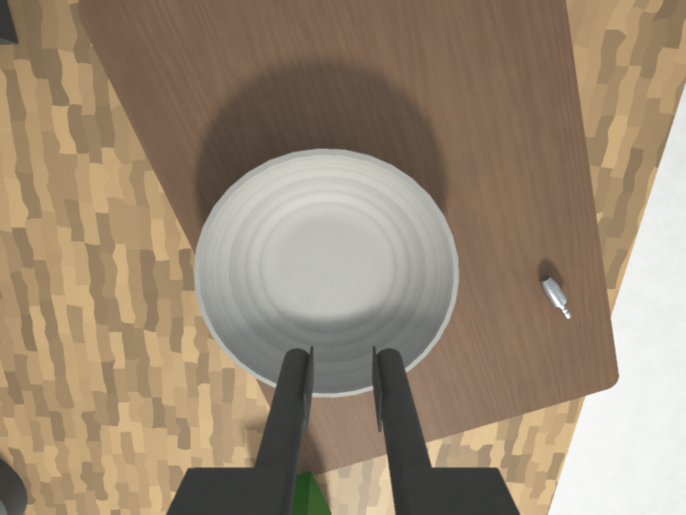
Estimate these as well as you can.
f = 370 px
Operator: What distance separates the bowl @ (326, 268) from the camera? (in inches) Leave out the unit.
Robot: 9.2
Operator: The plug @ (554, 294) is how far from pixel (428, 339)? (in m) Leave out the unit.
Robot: 0.089
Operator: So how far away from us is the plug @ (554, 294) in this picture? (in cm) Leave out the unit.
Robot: 23.7
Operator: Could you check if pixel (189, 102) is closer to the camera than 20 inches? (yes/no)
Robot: Yes
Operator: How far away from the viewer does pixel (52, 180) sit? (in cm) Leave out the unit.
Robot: 22.0
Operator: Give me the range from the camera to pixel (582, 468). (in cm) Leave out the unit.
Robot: 128.3
